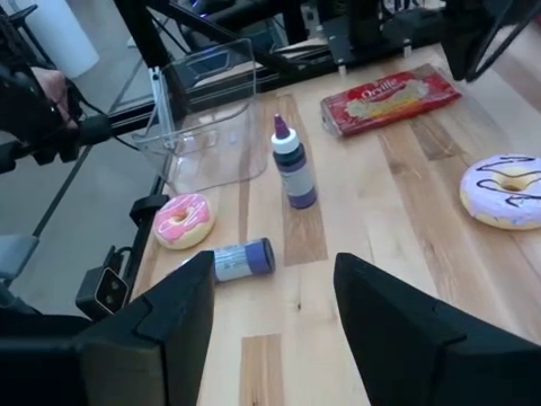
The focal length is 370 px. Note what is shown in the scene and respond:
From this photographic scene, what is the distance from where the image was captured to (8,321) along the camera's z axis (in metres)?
0.763

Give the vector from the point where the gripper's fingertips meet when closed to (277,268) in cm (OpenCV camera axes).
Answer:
(0.5, 5.1, 28.0)

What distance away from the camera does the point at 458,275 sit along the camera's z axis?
0.332m

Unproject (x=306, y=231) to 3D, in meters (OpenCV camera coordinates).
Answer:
(0.039, 0.032, 0.416)

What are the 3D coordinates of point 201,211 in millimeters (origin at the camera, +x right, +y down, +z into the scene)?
(-86, 11, 447)

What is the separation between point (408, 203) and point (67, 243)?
215.7cm

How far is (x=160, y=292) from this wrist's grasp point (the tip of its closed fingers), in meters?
0.043

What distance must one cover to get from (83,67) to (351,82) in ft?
14.802

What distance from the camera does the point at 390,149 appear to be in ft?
1.566

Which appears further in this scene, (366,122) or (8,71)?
(366,122)

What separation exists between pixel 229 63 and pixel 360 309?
24.50 inches

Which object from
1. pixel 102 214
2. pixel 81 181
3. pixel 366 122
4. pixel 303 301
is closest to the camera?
pixel 303 301

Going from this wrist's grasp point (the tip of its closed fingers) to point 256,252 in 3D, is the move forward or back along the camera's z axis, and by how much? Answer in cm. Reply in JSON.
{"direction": "forward", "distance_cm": 26.1}

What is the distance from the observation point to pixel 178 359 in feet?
0.217

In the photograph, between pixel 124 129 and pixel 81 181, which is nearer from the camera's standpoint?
pixel 124 129

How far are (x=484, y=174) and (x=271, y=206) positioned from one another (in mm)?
228

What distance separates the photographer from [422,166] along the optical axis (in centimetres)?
44.0

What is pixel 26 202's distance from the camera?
2.571 m

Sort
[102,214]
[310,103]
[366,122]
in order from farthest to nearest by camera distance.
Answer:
[102,214]
[310,103]
[366,122]

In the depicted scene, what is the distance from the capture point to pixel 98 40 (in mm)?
4534

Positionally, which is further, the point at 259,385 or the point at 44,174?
the point at 44,174

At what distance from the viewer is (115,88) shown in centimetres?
357.2

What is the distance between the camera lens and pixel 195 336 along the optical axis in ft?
0.257

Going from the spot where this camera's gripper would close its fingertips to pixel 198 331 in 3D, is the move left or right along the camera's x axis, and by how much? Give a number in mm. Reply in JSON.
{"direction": "left", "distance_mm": 18}

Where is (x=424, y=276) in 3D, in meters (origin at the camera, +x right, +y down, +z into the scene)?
(0.138, 0.067, 0.340)

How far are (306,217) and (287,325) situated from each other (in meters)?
0.137

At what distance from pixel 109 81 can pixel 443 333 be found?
4.297m
